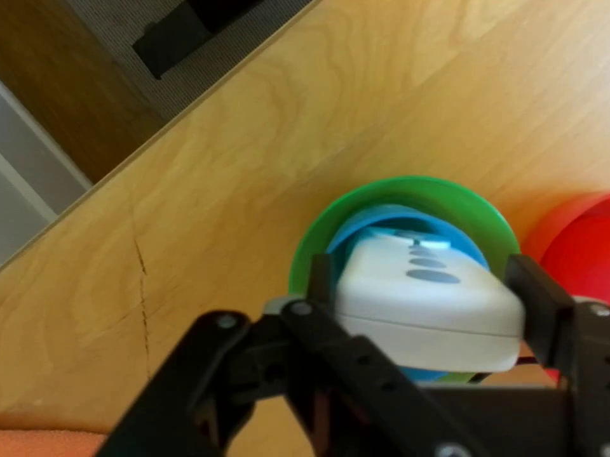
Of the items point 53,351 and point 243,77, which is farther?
point 53,351

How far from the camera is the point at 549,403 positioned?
8.8cm

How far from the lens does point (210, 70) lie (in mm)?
1015

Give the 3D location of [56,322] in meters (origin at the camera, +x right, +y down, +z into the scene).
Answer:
(-0.153, 0.058, 0.298)

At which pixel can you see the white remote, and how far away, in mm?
[424,308], 138 mm

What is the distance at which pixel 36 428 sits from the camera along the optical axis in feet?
1.044

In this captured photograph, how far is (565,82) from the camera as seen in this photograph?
246mm

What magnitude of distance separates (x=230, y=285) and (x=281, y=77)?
12.6 cm

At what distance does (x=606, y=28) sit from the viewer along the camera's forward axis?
0.781 feet

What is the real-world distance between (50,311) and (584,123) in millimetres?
333

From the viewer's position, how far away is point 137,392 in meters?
0.309

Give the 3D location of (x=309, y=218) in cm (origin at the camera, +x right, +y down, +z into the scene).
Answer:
(0.3, -0.6, 27.3)

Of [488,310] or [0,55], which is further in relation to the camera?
[0,55]

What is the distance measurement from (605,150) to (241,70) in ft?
0.680

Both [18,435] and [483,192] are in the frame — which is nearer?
[483,192]

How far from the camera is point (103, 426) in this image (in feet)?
1.039

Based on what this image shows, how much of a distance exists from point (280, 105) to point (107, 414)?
231mm

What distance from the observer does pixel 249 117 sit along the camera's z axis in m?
0.260
